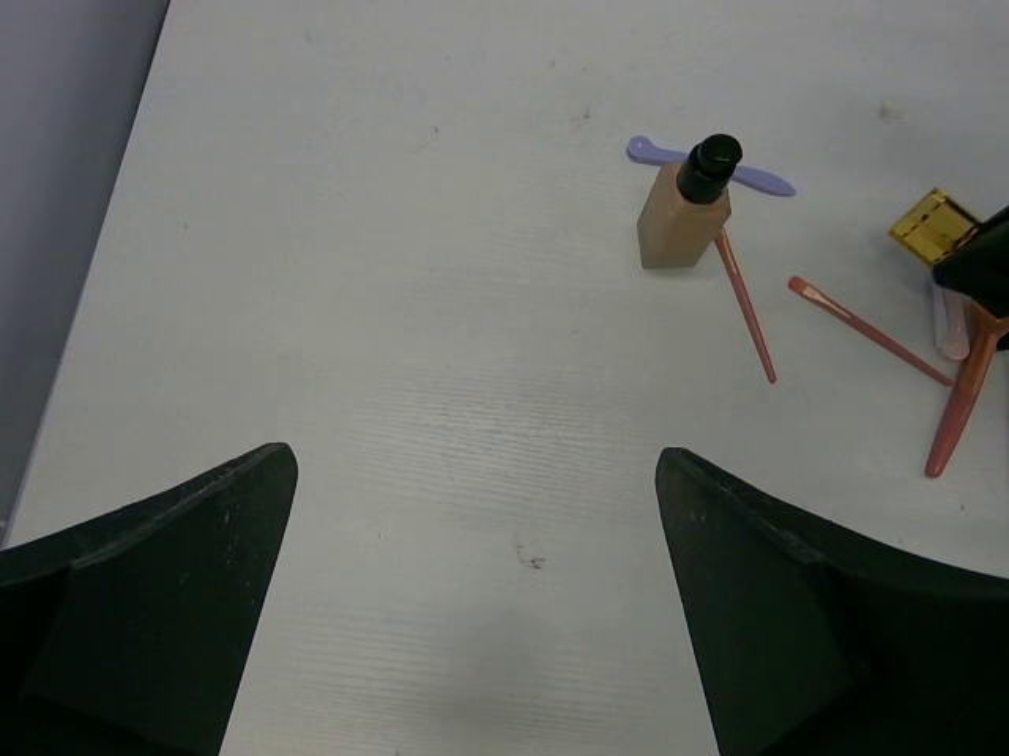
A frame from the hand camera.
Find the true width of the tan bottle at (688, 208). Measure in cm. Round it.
4 centimetres wide.
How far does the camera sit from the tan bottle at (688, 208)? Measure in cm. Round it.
Close to 30 centimetres.
